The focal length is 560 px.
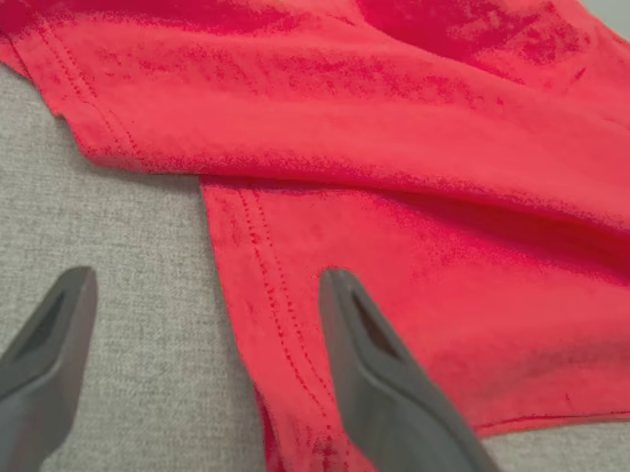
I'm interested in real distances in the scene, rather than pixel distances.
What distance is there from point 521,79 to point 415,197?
0.356ft

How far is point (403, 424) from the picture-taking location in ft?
0.254

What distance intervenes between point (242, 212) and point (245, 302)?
0.032 metres

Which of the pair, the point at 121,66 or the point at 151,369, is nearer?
the point at 151,369

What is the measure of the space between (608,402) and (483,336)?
1.75 inches

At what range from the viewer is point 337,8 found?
250 mm

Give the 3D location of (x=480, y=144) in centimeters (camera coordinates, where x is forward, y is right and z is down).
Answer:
(21.2, 5.6, -3.2)

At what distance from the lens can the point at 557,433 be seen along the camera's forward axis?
0.558 feet

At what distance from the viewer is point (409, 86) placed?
22.1cm

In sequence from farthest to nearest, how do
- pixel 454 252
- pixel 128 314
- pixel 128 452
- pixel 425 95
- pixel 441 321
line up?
pixel 425 95 > pixel 454 252 > pixel 441 321 > pixel 128 314 > pixel 128 452

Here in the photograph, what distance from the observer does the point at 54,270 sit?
14.7 centimetres

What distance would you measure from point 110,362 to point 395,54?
15.5cm

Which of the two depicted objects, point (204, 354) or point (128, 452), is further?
point (204, 354)

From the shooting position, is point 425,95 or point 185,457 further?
point 425,95

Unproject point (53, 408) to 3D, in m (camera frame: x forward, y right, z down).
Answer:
(0.076, -0.038, 0.025)

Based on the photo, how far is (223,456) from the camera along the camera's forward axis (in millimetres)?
132

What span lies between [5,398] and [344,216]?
0.417 ft

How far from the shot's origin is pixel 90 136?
17.1cm

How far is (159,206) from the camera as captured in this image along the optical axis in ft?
0.576

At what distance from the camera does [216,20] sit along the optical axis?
0.223m

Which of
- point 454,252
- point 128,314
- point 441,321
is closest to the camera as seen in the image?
point 128,314

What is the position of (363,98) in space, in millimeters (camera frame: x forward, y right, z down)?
(215, 17, -50)

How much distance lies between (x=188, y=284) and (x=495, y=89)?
0.141m
